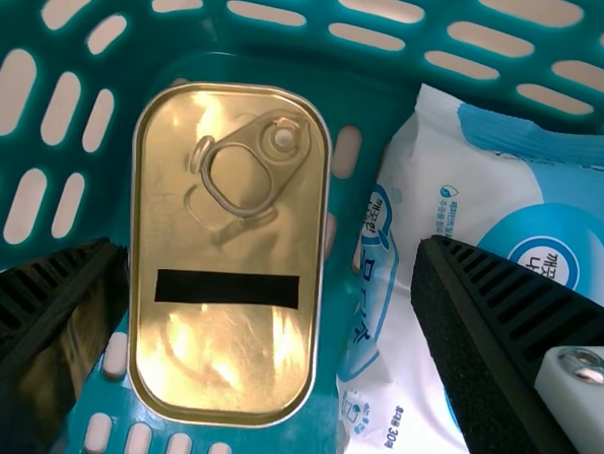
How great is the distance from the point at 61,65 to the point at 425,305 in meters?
0.123

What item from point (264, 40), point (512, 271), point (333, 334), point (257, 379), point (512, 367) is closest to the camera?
point (512, 367)

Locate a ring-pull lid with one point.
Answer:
(222, 252)

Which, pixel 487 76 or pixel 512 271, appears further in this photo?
pixel 487 76

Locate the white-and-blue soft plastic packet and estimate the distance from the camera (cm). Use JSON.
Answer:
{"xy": [573, 210], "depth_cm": 11.5}

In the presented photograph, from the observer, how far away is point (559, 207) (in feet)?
0.376

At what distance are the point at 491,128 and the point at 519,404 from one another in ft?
0.296

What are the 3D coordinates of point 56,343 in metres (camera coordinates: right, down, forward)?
(-0.049, 0.023, 0.079)

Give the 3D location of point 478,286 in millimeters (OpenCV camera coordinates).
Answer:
(41, 14, 92)

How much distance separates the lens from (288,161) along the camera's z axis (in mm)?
114

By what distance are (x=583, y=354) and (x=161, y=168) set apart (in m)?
0.106

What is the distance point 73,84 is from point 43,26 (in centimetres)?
2.0

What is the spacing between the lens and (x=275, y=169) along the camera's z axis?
114mm

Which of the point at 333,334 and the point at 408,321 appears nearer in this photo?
the point at 408,321

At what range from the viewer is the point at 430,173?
11.8cm

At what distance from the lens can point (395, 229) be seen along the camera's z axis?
4.97 inches

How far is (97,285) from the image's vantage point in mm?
96

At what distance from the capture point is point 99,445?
0.574 ft

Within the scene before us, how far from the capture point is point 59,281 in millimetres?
92
